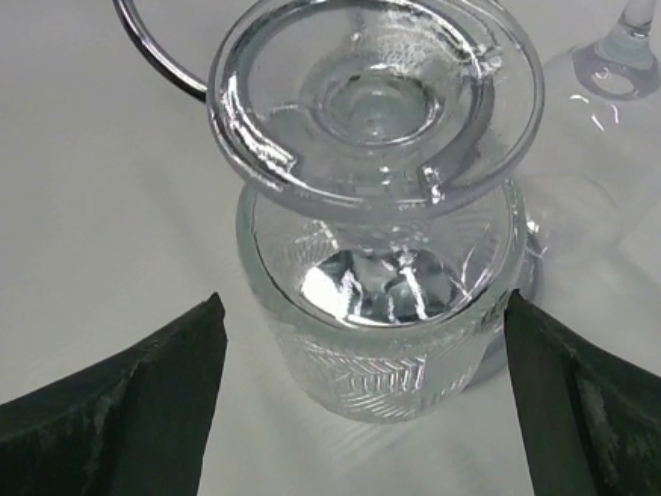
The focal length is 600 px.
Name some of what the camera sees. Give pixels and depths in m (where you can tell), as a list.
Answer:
- white table (38,176): 0.430 m
- wine glass rack (127,6)

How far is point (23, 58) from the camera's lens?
0.511 metres

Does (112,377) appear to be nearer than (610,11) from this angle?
Yes

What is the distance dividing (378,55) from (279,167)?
30mm

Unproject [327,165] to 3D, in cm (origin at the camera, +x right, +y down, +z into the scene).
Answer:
(0.0, -1.3, 9.5)

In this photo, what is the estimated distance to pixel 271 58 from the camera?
4.10 inches

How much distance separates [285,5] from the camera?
0.356 ft

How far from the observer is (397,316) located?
0.118m

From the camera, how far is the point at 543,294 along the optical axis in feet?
1.060

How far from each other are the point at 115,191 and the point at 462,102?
35.4 cm

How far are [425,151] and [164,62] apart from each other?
10.3 centimetres

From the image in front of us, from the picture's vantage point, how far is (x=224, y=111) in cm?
9.8

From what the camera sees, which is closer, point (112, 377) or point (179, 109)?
point (112, 377)

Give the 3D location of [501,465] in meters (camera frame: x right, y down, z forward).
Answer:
(0.081, 0.103, 0.277)

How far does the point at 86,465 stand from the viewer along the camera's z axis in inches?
3.38

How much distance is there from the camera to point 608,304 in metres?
0.314

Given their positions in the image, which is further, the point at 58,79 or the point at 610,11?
the point at 58,79

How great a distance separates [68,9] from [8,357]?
1.111 feet
